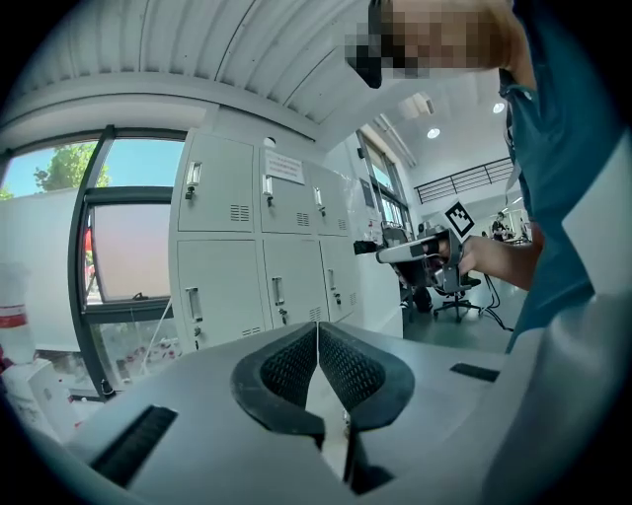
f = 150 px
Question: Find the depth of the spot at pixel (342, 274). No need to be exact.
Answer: The camera is 3 ft from the spot at pixel (342, 274).

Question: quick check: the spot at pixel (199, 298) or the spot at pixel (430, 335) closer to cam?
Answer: The spot at pixel (199, 298) is the nearer one.

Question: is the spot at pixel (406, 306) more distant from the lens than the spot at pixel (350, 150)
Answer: no

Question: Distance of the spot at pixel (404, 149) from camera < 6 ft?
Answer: no

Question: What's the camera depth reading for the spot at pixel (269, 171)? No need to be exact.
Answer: Somewhere near 2 ft.

